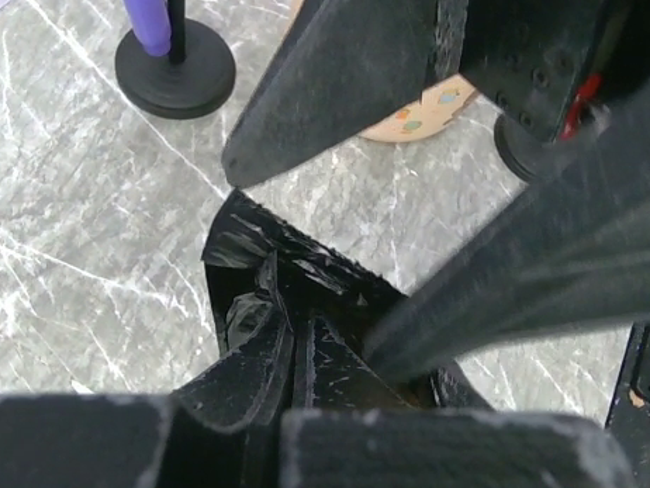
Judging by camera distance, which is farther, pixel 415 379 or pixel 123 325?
pixel 123 325

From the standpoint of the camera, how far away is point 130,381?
0.435 meters

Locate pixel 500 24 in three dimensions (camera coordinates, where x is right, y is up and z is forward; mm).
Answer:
(46, 58, 144)

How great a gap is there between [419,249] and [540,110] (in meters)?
0.400

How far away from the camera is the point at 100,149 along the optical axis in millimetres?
498

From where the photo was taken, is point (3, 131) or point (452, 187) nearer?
point (3, 131)

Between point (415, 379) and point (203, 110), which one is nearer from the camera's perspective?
point (415, 379)

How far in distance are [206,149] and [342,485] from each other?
0.516 meters

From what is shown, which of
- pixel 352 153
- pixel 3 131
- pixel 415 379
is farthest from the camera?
pixel 352 153

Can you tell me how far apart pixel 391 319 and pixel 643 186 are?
1.90 inches

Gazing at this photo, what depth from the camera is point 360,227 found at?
53.4 centimetres

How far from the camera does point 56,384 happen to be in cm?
42.1

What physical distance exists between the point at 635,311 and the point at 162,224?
42.7 centimetres

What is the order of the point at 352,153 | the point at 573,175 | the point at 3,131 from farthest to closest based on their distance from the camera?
the point at 352,153, the point at 3,131, the point at 573,175

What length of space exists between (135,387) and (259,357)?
376 mm

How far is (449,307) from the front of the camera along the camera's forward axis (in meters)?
0.097

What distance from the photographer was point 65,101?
50.6 cm

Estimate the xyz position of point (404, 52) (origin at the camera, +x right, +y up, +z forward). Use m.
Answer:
(0.022, 0.052, 0.148)

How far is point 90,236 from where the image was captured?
0.468 meters

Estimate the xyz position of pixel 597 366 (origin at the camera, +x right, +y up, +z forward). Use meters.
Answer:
(0.270, -0.122, 0.543)

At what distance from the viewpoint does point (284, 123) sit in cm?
14.2

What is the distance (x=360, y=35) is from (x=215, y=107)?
0.427 m

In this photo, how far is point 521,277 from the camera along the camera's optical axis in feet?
0.309
